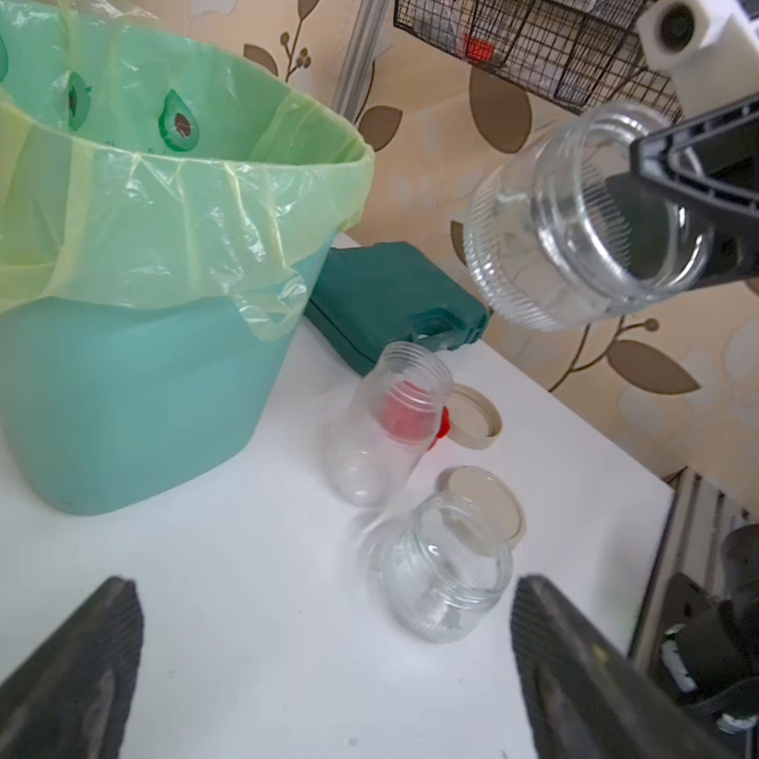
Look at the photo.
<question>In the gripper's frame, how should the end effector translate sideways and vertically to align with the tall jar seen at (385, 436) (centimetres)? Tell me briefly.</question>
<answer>You'd move 4.5 centimetres to the right and 15.4 centimetres down.</answer>
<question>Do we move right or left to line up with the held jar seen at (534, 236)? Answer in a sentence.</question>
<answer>To line up with the held jar seen at (534, 236), the gripper must shift right.</answer>
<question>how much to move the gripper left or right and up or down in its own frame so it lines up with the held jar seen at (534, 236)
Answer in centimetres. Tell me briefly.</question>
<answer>Shift 8.5 centimetres to the right and 3.1 centimetres up.</answer>
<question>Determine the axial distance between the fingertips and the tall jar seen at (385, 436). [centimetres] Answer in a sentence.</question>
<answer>Along the gripper's pointing direction, the tall jar seen at (385, 436) lies ahead of the fingertips by 24.0 centimetres.</answer>
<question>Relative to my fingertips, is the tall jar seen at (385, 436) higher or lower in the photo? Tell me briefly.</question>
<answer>In the photo, the tall jar seen at (385, 436) appears higher than the fingertips.</answer>
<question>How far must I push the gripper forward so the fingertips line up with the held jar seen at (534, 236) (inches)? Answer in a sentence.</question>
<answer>The held jar seen at (534, 236) lies ahead of the gripper tips, along the gripper axis, by 5.1 inches.</answer>
